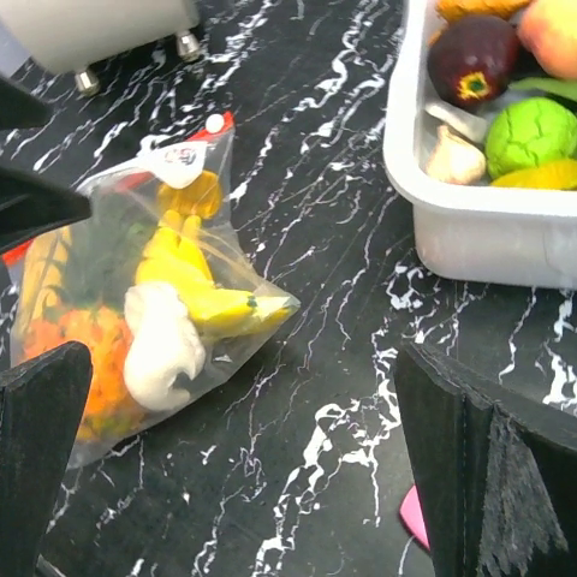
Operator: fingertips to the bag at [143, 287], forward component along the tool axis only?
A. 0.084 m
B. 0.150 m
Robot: B
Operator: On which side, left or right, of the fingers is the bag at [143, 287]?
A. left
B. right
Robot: A
